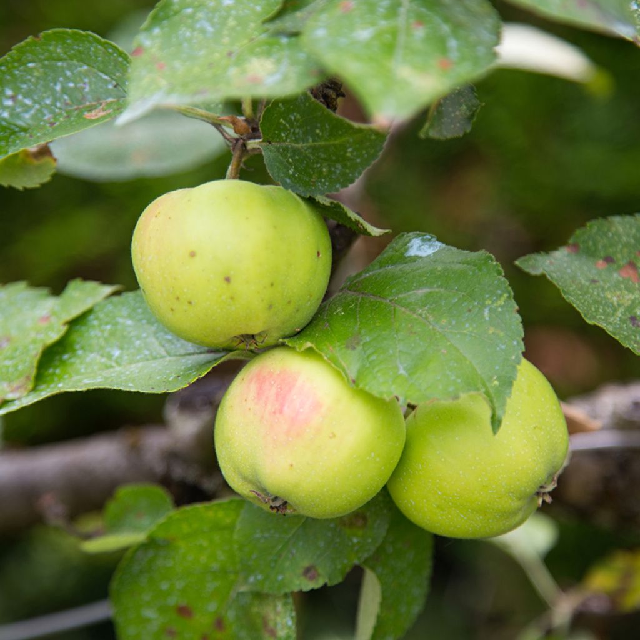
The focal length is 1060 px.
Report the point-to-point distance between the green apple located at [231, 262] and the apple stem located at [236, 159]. 49 millimeters
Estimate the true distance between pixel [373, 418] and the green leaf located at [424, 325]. 32 millimeters
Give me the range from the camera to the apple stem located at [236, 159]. 349 millimeters
